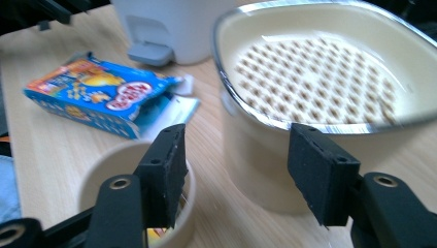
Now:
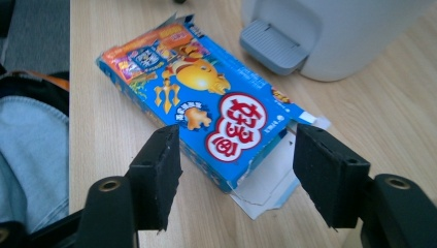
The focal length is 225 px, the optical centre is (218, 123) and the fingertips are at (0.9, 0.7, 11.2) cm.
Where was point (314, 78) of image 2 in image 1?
[186, 62]
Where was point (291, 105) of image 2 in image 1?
[169, 78]
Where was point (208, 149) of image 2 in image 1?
[107, 108]
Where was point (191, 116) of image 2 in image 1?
[95, 97]
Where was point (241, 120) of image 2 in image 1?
[132, 92]
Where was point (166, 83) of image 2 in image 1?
[75, 87]
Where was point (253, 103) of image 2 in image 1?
[141, 84]
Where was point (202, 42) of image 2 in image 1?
[103, 65]
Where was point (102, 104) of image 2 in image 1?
[36, 125]
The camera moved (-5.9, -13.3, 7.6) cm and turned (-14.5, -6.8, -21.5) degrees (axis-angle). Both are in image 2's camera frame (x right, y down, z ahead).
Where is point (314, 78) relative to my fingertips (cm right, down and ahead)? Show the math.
Match in image 1: (186, 62)
Lens distortion: small
Corrected for the turn = (186, 62) rotated by (14.5, 6.8, 21.5) degrees = (249, -7)
Disparity in y = -7 - 78 = -85 px
Pixels from centre = -7 - 123 = -130 px
Depth = (focal length × move down - pixels from centre × move ahead) / disparity = (225 × (-13.3) - (-130) × 7.6) / (-85) = (-2992.5 - (-988)) / (-85) = -2004.5 / (-85) = 23.6 cm
Right of the camera ≈ 10.2 cm
Down from the camera ≈ -4.8 cm
Offset = (right, down, depth) - fingertips = (10.2, -4.8, 23.6) - (0.9, 0.7, 11.2) = (9.3, -5.5, 12.4) cm
Would the fingertips close on that exact spot? no
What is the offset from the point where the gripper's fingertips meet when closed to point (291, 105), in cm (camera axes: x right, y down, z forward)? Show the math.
Match in image 1: (169, 78)
Lens distortion: small
Corrected for the turn = (169, 78) rotated by (14.5, 6.8, 21.5) degrees = (225, 5)
Disparity in y = 5 - 105 = -100 px
Pixels from centre = 5 - 123 = -118 px
Depth = (focal length × move down - pixels from centre × move ahead) / disparity = (225 × (-13.3) - (-118) × 7.6) / (-100) = (-2992.5 - (-896.8)) / (-100) = -2095.7 / (-100) = 21.0 cm
Right of the camera = (x - centre x) × depth / focal length = (291 - 218) × 21.0 / 225 = 6.8 cm
Down from the camera = (y - centre y) × depth / focal length = (105 - 123) × 21.0 / 225 = -1.7 cm
Offset = (right, down, depth) - fingertips = (6.8, -1.7, 21.0) - (0.9, 0.7, 11.2) = (5.9, -2.4, 9.8) cm
Would the fingertips close on that exact spot? no
